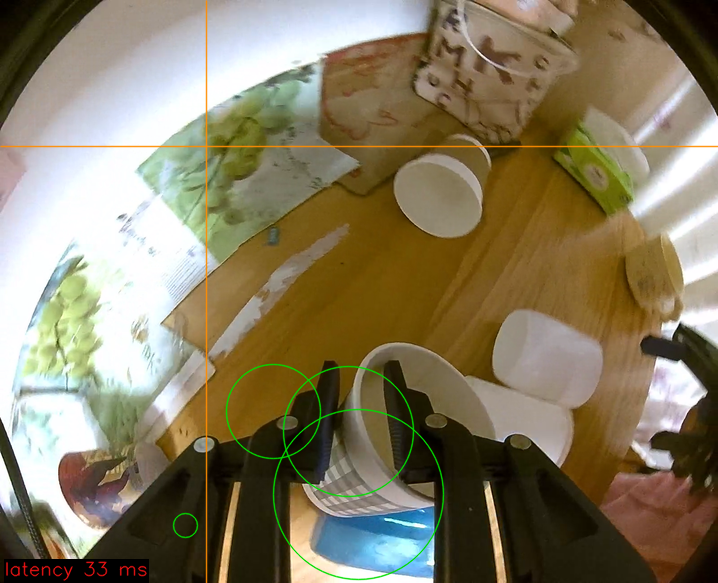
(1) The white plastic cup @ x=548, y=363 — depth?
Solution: Close to 0.159 m.
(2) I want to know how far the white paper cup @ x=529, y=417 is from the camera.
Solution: Around 0.141 m.
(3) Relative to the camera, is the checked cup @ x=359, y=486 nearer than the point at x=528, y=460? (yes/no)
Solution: no
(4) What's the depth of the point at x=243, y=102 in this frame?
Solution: It's 0.141 m away.
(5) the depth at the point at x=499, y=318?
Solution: It's 0.219 m away.
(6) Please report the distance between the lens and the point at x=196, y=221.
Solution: About 0.196 m.
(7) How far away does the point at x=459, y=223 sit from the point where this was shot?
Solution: Depth: 0.203 m.
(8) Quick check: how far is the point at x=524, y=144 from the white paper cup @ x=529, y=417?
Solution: roughly 0.345 m
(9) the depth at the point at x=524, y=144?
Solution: Estimated at 0.286 m.
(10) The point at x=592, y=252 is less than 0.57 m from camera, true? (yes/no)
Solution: yes
